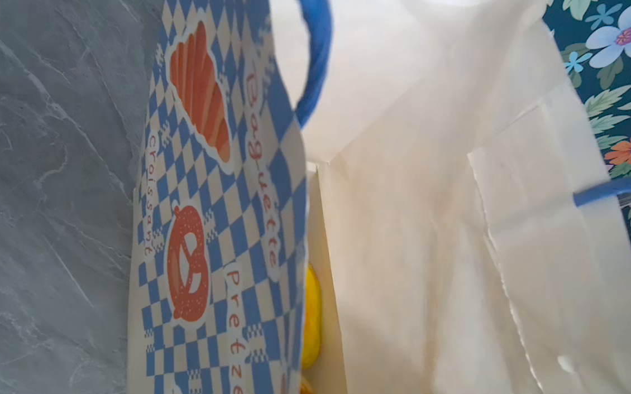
Are the camera and pixel (0, 364) separated by more than 40 centimetres? Return a boolean.
Answer:
false
Distance, pixel (0, 364) to pixel (242, 82)?
Answer:
approximately 27.7 centimetres
Please report the distance between the lens and pixel (242, 82).
Answer:
approximately 9.5 centimetres
Which is farther from the spot the photo was taken from, pixel (559, 33) or pixel (29, 365)?
Answer:
pixel (559, 33)
Which one is farther, camera-wise: pixel (390, 4) or pixel (276, 289)?
Answer:
pixel (390, 4)
What is the Euclidean distance between pixel (559, 33) and pixel (29, 365)?
Answer:
approximately 65.0 centimetres
